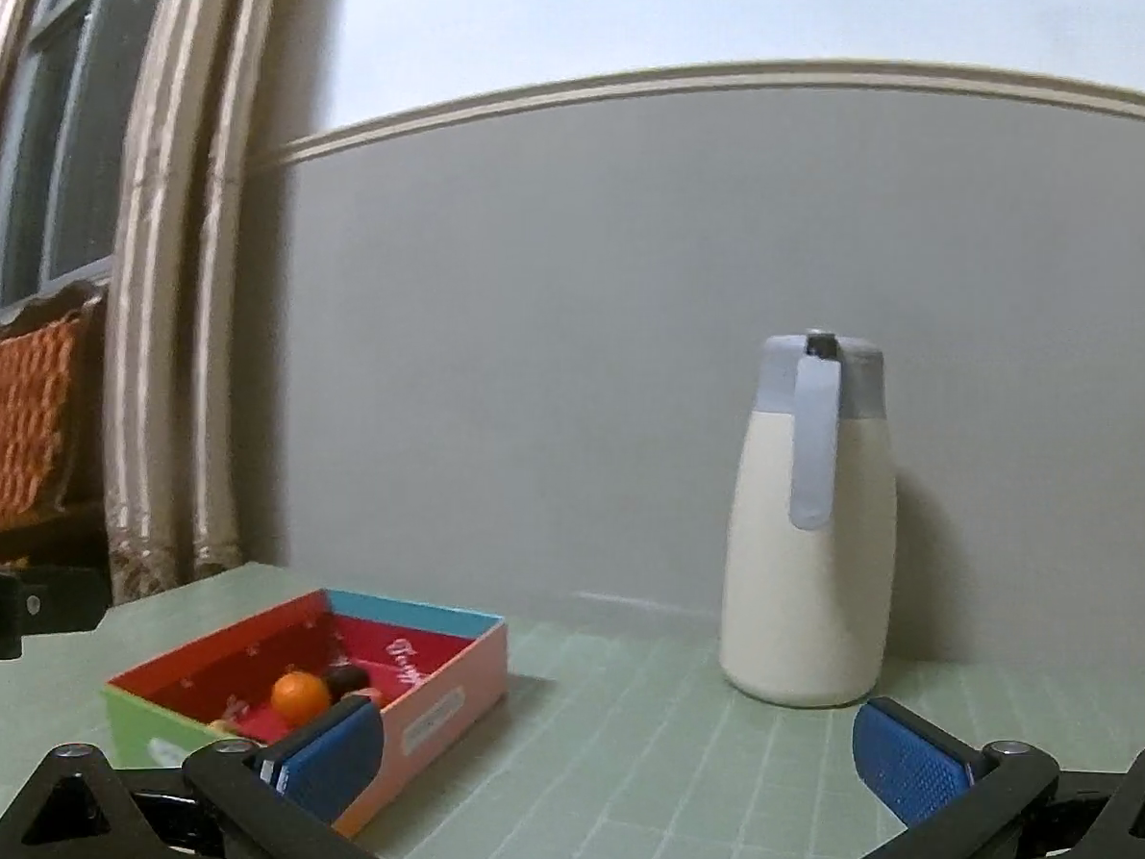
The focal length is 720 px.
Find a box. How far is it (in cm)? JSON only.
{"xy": [153, 727], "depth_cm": 32.0}
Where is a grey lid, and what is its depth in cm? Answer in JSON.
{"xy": [858, 358], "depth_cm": 47.5}
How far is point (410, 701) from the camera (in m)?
0.380
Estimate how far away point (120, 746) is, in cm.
33.8
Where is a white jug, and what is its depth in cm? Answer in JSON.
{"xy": [815, 501], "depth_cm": 43.8}
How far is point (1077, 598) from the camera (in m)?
0.563
